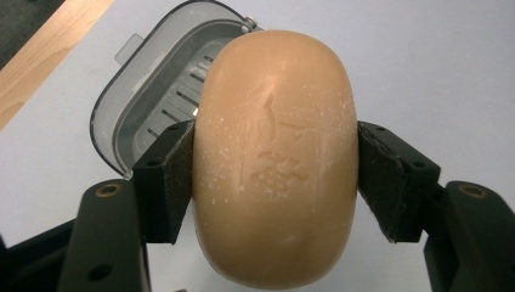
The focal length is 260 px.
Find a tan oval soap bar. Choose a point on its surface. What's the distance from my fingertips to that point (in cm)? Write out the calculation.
Where the fingertips would meet: at (269, 134), depth ≈ 10.8 cm
Tan oval soap bar: at (276, 144), depth ≈ 7.6 cm
Ahead = object depth - fingertip depth = 7.6 - 10.8 = -3.2 cm
Right of the fingertips ≈ 0.1 cm
Down from the fingertips ≈ 0.4 cm
Distance = √(ahead² + right² + down²) = √((-3.2)² + 0.1² + 0.4²) = 3.2 cm
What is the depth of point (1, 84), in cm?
24.7
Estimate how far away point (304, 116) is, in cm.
7.9
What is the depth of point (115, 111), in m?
0.166
